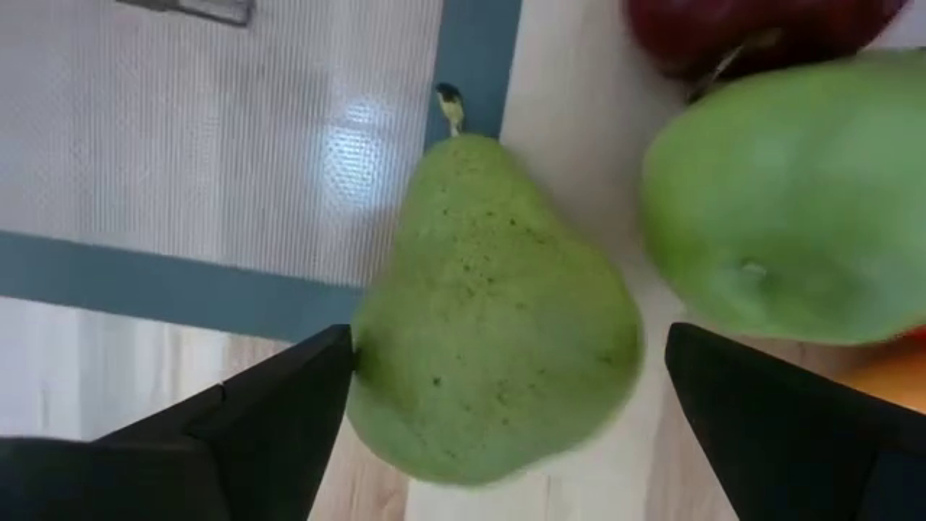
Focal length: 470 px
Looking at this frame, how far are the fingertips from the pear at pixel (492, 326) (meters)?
0.019 m.
